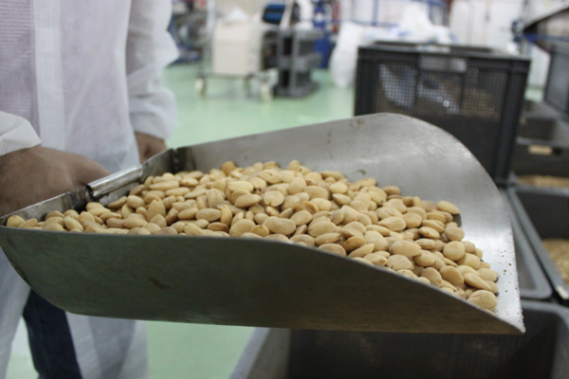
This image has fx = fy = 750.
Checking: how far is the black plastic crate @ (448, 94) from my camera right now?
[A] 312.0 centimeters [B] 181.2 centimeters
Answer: B
